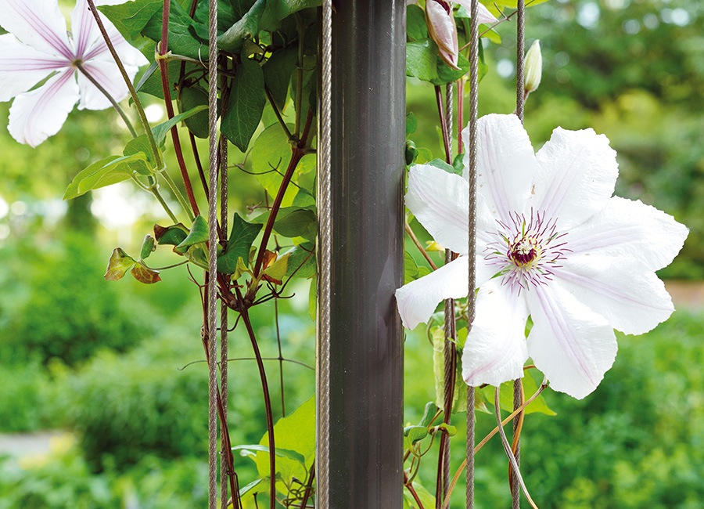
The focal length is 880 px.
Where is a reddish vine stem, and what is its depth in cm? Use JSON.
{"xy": [282, 191], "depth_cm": 48.2}
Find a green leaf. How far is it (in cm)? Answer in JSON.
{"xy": [291, 441], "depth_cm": 54.2}
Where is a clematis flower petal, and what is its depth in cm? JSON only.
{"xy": [630, 234], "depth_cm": 44.0}
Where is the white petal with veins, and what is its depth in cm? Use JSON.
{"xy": [568, 341], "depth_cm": 42.3}
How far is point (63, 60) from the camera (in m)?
0.525
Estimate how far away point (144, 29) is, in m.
0.448
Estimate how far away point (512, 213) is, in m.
0.451
